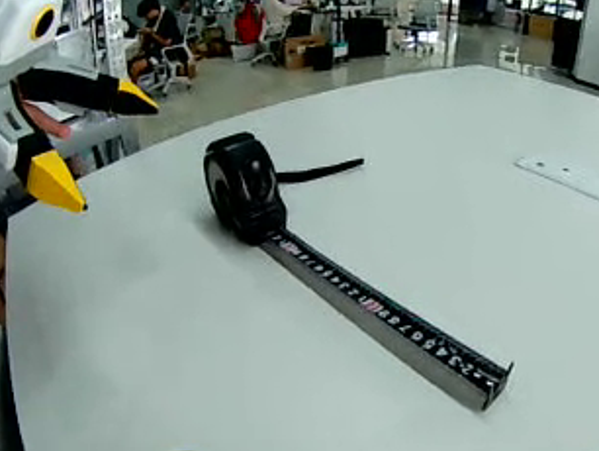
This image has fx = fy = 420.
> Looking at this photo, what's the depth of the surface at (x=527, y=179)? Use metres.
0.433 m.
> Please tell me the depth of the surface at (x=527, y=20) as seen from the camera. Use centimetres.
506.1 cm.
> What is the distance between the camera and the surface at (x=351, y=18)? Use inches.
187.2 in.
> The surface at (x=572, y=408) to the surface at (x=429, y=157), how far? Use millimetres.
364 mm.
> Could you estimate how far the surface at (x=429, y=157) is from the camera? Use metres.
0.494 m.
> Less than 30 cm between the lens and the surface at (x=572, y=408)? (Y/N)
Y.
